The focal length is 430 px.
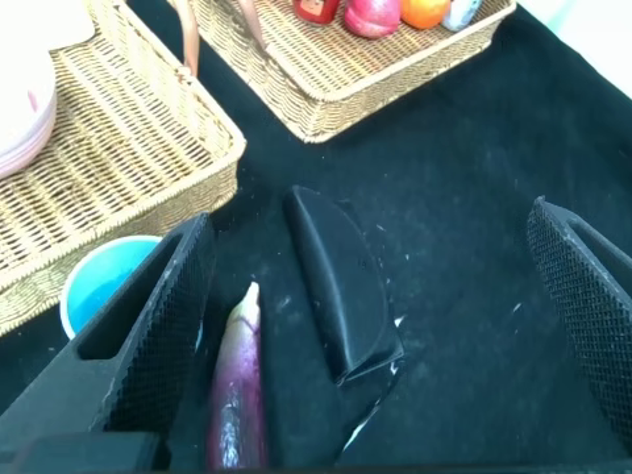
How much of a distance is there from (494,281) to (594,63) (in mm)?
513

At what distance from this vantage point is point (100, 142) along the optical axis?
1.302 feet

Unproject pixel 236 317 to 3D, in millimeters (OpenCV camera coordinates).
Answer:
(-61, 63, 335)

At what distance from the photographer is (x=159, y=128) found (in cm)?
41.9

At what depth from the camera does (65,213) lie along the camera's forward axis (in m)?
0.358

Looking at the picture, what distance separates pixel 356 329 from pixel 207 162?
0.212 m

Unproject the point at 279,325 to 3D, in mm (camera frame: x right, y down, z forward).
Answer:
(-30, 75, 364)

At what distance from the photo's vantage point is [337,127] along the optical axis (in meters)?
0.470

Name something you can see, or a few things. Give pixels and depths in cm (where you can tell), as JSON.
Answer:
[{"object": "black glasses case", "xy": [339, 296]}, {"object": "purple eggplant", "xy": [237, 390], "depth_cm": 29.8}]

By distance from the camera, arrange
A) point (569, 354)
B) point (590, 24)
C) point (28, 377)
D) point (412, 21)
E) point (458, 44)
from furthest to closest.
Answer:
point (590, 24) → point (412, 21) → point (458, 44) → point (569, 354) → point (28, 377)

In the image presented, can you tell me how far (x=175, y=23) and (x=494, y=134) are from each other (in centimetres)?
41.3

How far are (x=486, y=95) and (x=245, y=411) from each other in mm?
510

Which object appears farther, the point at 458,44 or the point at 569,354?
the point at 458,44

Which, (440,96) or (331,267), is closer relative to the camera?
(331,267)

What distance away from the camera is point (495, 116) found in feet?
1.840

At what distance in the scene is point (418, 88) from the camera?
547 millimetres

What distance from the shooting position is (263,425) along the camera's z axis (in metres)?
0.303

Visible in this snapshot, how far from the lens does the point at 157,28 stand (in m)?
0.483
